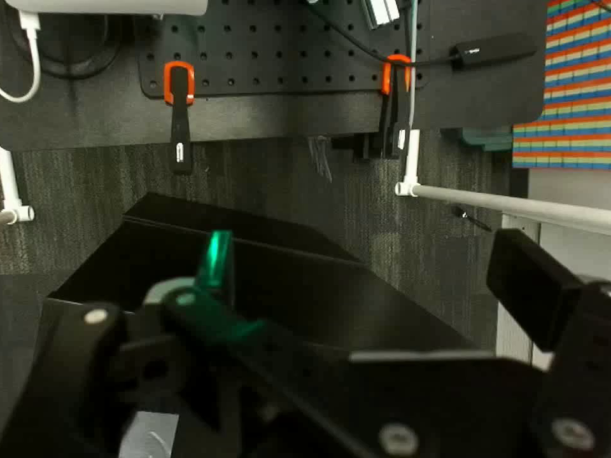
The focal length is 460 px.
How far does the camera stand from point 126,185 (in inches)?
50.16

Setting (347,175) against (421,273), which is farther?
(421,273)

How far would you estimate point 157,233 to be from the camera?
0.774m

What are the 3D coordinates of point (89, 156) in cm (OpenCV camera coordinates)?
(-58.7, -19.6, 124.2)

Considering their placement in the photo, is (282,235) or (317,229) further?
(317,229)

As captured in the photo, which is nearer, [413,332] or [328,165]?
[413,332]

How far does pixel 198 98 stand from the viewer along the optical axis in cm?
48.9

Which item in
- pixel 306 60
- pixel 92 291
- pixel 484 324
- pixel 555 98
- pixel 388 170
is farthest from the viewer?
pixel 484 324

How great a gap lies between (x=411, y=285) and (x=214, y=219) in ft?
2.357

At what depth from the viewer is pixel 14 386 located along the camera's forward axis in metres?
1.323

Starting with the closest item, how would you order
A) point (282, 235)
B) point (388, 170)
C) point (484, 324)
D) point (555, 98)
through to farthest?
1. point (282, 235)
2. point (555, 98)
3. point (388, 170)
4. point (484, 324)

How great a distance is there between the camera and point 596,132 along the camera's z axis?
3.680 ft

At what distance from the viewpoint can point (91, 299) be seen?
16.23 inches

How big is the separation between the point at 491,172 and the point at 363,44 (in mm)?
1072

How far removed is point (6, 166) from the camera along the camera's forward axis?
1.175 metres

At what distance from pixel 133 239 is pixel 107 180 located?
66.2 centimetres

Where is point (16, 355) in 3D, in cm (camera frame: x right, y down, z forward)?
(-82.6, 36.1, 130.7)

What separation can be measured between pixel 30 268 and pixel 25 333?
0.190 metres

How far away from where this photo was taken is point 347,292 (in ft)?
2.216

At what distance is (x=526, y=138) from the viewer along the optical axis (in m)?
1.329

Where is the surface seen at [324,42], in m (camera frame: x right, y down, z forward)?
(0.021, -0.201, 0.499)

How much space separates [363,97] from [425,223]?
0.974m

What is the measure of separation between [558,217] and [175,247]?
0.614m
